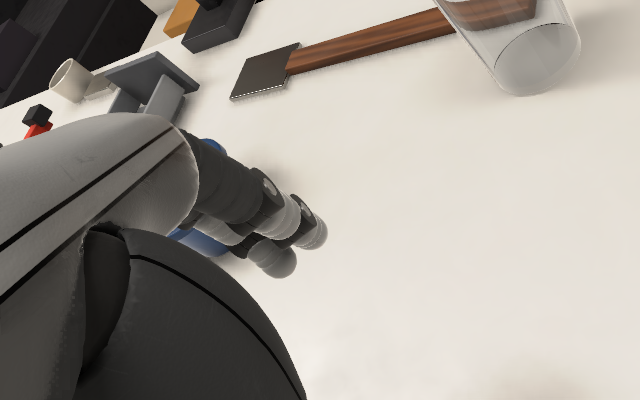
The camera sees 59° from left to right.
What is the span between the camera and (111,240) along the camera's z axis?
8.7cm

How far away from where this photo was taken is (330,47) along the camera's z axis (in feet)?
1.818

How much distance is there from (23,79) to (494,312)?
2640 mm

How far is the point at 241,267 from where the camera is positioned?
0.494 meters

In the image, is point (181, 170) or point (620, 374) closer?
point (181, 170)

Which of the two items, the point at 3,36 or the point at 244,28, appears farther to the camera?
the point at 3,36

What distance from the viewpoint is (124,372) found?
7.9 cm

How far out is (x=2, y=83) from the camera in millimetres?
2503

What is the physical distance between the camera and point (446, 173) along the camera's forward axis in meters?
0.399

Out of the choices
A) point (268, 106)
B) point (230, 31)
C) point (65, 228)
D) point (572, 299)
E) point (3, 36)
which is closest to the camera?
point (65, 228)

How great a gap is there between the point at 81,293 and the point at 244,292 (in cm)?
2.8

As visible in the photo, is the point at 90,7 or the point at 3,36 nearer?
the point at 3,36

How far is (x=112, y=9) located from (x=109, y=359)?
9.780ft

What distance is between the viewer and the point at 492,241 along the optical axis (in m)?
0.349

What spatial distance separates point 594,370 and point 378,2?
40.6 centimetres

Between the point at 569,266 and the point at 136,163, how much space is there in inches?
10.69

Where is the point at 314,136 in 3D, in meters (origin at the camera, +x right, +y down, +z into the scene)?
(-0.005, -0.058, 0.520)

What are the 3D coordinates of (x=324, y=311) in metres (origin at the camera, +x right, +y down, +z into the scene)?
(0.003, 0.080, 0.408)

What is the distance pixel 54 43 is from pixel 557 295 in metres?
2.754

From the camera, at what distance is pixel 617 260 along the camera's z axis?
0.973 ft

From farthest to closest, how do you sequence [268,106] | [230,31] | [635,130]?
[230,31]
[268,106]
[635,130]

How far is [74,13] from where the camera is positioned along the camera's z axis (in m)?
2.658

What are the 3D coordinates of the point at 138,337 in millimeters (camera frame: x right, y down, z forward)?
(-26, 19, 80)
